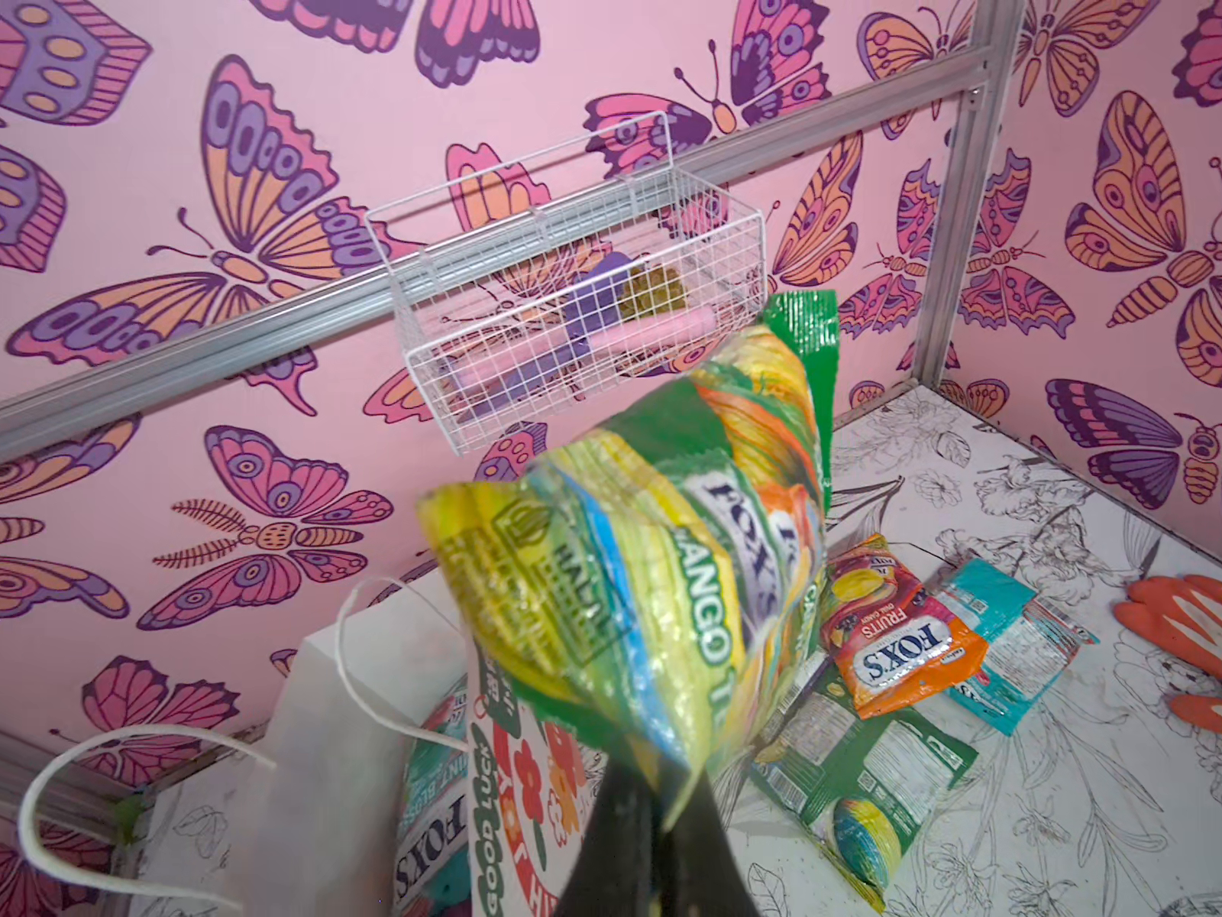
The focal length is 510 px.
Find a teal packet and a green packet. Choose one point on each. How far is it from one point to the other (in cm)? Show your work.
Teal packet: at (430, 873), depth ≈ 32.3 cm
Green packet: at (862, 778), depth ≈ 43.8 cm
Difference in the image plane ≈ 31.9 cm
Depth difference = 43.8 − 32.3 = 11.5 cm
Distance = √(difference in the image plane² + depth difference²) = √(31.9² + 11.5²) = 33.9 cm
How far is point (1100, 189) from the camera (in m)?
0.554
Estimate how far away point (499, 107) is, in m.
0.430
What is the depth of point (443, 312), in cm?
48.7
